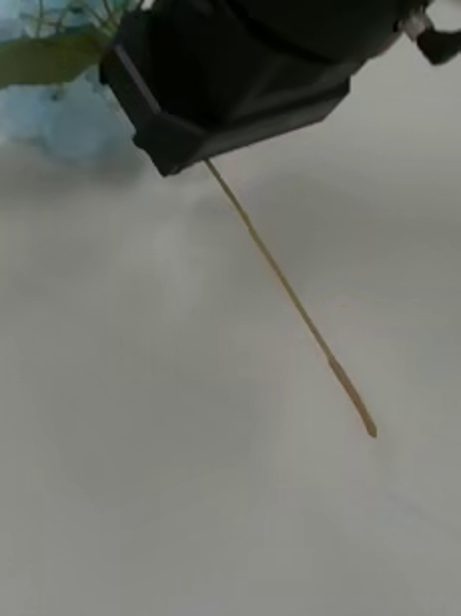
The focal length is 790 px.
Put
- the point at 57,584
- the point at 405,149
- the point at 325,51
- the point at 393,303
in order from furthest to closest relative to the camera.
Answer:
the point at 405,149 > the point at 393,303 > the point at 57,584 > the point at 325,51

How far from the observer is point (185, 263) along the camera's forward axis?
42.4cm

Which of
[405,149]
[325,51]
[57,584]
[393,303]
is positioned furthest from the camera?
[405,149]

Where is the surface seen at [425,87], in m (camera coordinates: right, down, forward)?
(0.142, -0.161, 0.560)

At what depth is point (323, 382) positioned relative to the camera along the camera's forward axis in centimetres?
40.8

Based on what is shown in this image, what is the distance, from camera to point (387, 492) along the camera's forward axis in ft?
1.266

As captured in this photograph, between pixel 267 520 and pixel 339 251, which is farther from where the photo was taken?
pixel 339 251

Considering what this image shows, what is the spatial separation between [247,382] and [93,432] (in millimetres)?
80

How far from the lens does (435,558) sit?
37.5 centimetres

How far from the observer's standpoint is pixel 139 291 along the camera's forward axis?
0.408 meters

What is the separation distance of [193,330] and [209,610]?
13.1 centimetres

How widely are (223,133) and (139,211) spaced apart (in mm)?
135

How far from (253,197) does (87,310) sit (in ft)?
0.415

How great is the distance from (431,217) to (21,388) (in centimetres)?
27.1

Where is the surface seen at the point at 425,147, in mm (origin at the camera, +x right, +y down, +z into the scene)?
(132, -109, 524)

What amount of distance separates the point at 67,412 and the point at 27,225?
10.6 centimetres

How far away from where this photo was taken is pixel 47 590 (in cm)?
32.5

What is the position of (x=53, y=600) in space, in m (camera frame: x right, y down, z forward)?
(-0.070, 0.115, 0.324)

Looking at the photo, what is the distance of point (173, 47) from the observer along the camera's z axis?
0.298 metres

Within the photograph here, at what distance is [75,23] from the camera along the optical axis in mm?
376

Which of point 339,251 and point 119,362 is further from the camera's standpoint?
point 339,251

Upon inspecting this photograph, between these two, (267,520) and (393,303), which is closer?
(267,520)

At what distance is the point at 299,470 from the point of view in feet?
1.247
